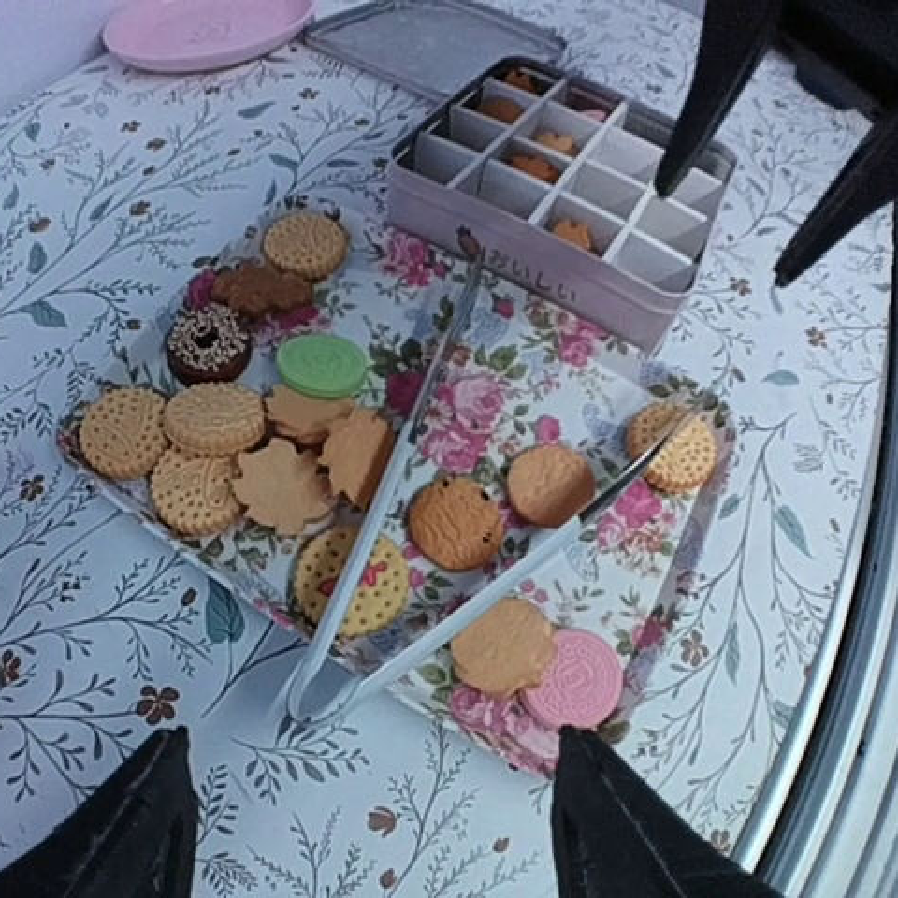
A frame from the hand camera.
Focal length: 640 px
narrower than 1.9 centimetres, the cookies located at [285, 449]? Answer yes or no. No
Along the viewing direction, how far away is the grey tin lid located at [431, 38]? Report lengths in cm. 50.4 centimetres or so.
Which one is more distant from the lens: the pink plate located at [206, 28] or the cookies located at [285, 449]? The pink plate is the more distant one.
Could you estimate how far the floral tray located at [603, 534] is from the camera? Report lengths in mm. I'd say 281 millimetres.
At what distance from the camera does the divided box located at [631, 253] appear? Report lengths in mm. Depth: 316 millimetres.
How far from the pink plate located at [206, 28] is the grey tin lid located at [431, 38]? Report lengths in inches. The distance is about 8.3 inches.
